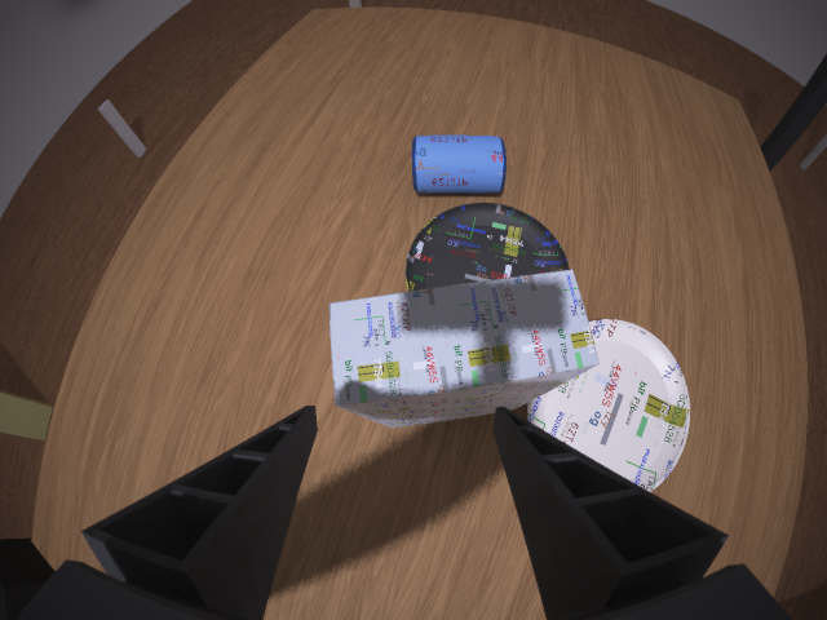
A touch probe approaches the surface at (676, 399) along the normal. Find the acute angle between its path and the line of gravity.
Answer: 29°
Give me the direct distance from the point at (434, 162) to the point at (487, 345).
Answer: 11.7 inches
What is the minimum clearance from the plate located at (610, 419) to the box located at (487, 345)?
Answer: 0.4 inches
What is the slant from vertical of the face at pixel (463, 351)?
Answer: 90°
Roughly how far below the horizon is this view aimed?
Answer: 69°
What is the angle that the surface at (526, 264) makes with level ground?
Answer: 0°
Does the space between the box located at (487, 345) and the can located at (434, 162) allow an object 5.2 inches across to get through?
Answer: yes
